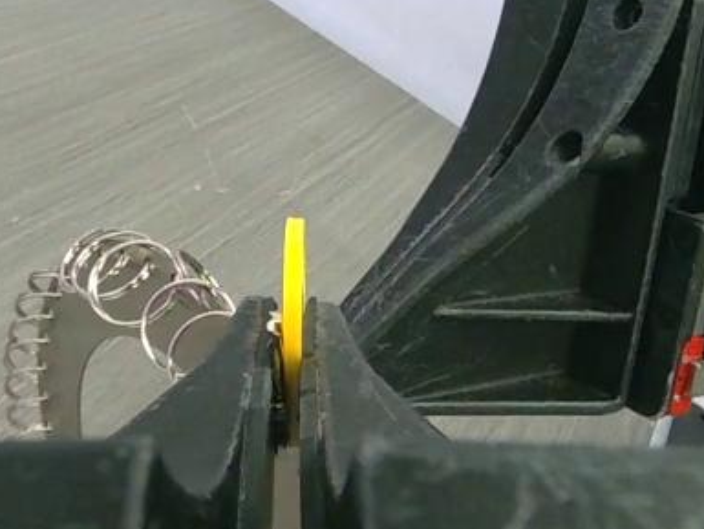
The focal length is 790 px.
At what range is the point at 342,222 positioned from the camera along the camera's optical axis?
1.850ft

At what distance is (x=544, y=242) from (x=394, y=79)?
1.970ft

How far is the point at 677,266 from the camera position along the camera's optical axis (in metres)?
0.18

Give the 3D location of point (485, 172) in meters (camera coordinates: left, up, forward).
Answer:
(-0.031, 0.021, 0.186)

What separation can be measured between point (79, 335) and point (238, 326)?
9.7cm

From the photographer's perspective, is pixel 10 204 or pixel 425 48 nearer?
pixel 10 204

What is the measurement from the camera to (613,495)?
0.111ft

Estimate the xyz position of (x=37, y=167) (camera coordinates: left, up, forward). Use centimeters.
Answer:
(19.7, 6.1, 47.8)

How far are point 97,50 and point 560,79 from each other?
498mm

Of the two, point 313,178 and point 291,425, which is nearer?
point 291,425

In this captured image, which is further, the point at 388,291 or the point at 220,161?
the point at 220,161

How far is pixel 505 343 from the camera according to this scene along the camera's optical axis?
18.9 cm

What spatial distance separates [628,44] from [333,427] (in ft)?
0.40

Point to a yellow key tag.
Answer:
(293, 260)

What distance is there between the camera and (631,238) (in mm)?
186

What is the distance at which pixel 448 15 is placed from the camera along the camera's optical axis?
73.6 centimetres

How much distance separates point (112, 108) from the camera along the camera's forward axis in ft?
1.81

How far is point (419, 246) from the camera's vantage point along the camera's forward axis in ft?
0.59
